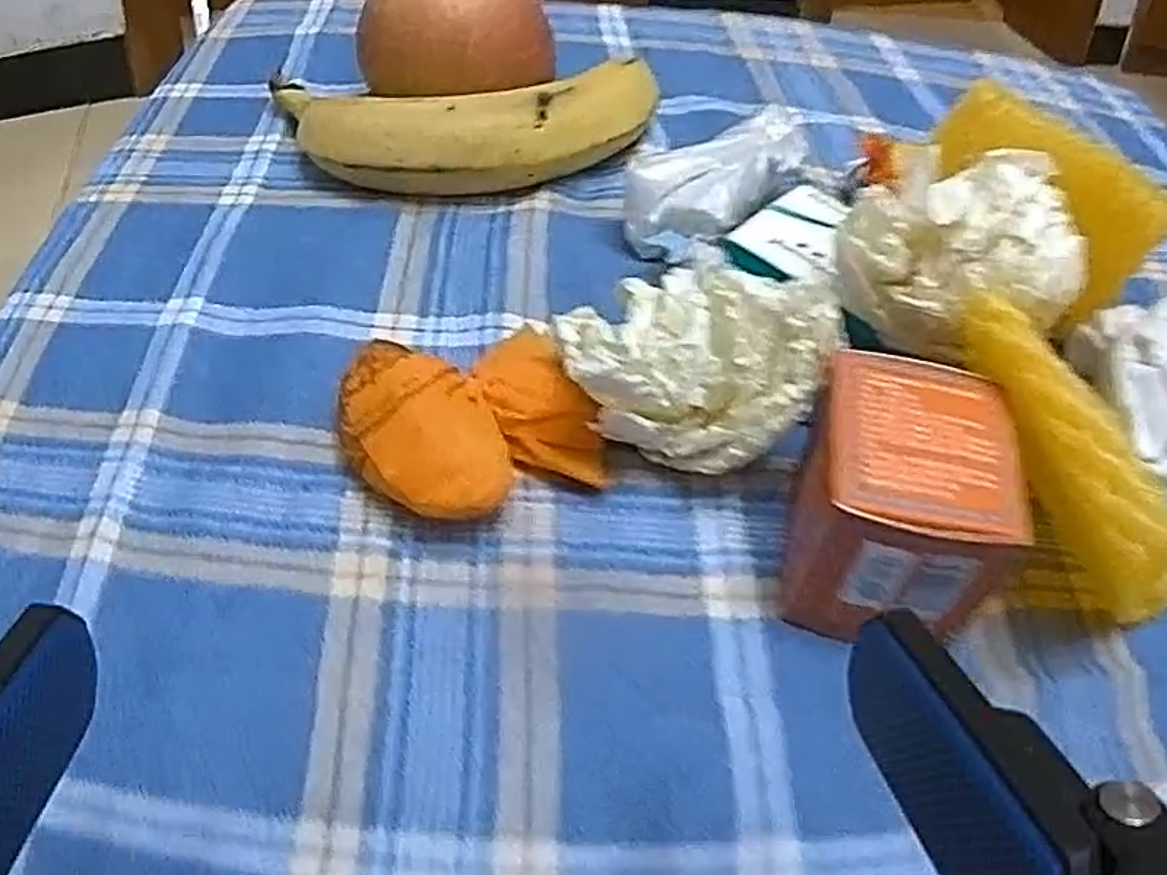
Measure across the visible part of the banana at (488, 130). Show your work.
Physical span ≈ 12.8 cm
Edge pixels: (298, 142), (648, 120)
Span in pixels = √((648 − 298)² + (142 − 120)²) = 351 px
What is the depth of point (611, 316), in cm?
26.7
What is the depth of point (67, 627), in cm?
9.9
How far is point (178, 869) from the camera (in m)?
0.147
